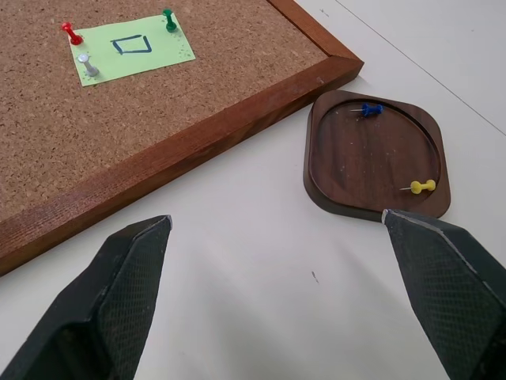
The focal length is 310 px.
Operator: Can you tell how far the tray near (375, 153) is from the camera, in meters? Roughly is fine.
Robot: about 0.20 m
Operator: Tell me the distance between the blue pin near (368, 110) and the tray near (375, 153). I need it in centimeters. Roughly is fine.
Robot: about 3 cm
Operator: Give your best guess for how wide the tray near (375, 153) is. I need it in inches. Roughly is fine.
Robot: about 4 in
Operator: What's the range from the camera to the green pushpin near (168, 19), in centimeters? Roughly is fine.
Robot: about 21 cm
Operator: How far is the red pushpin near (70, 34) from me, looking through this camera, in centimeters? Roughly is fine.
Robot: about 20 cm
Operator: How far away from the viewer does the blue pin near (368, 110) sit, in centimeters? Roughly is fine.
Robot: about 21 cm
